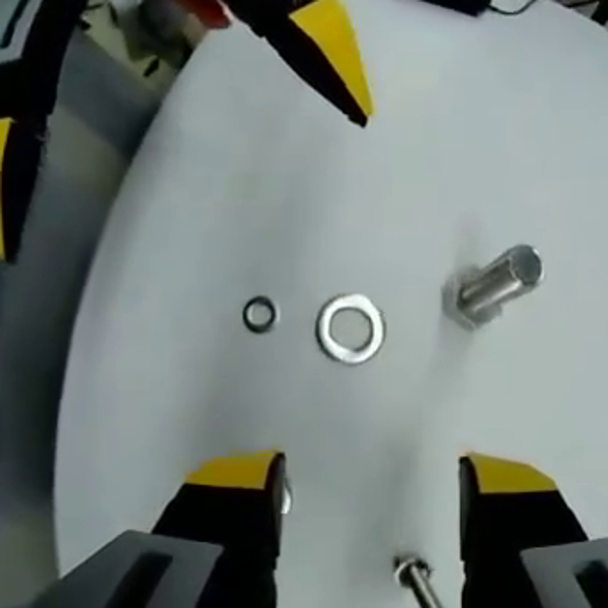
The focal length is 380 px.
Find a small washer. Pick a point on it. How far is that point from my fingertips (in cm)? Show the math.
Where the fingertips would meet: at (367, 465), depth ≈ 12.5 cm
Small washer: at (361, 304), depth ≈ 19.4 cm
Forward = object depth - fingertip depth = 19.4 - 12.5 = 6.9 cm
Right of the fingertips ≈ -0.2 cm
Down from the fingertips ≈ -5.6 cm
Straight-line distance = √(forward² + right² + down²) = √(6.9² + (-0.2)² + (-5.6)²) = 8.9 cm
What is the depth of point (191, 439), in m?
0.172
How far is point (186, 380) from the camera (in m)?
0.179
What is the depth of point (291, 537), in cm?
16.4
